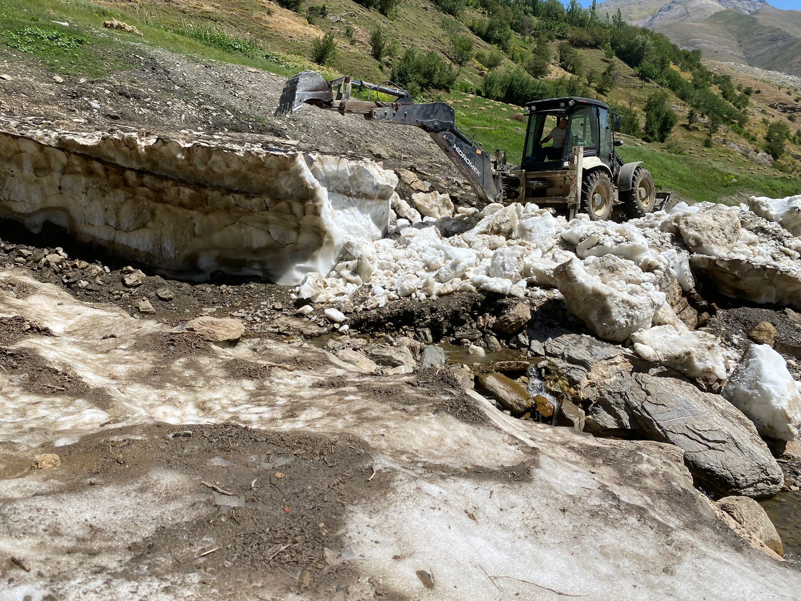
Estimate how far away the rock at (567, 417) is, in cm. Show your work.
Edge pixels: (555, 411), (585, 418)
True size: about 28.8 cm
Apparent size = sqrt((585 - 555)^2 + (418 - 411)^2) = 31 px
Focal length: about 590 px
Distance = focal length * true size / apparent size = 590 * 28.8 / 31 = 548.1 cm
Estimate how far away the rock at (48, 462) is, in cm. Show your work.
Edge pixels: (32, 466), (61, 461)
True size: about 13.5 cm
Apparent size = sqrt((61 - 32)^2 + (466 - 461)^2) = 29 px
Distance = focal length * true size / apparent size = 590 * 13.5 / 29 = 274.7 cm
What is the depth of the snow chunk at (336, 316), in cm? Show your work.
Edge pixels: (324, 309), (344, 321)
True size: about 28.8 cm
Apparent size = sqrt((344 - 324)^2 + (321 - 309)^2) = 23 px
Distance = focal length * true size / apparent size = 590 * 28.8 / 23 = 738.8 cm
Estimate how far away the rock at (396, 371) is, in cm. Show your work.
Edge pixels: (383, 373), (413, 368)
True size: about 30.3 cm
Apparent size = sqrt((413 - 383)^2 + (373 - 368)^2) = 30 px
Distance = focal length * true size / apparent size = 590 * 30.3 / 30 = 595.9 cm
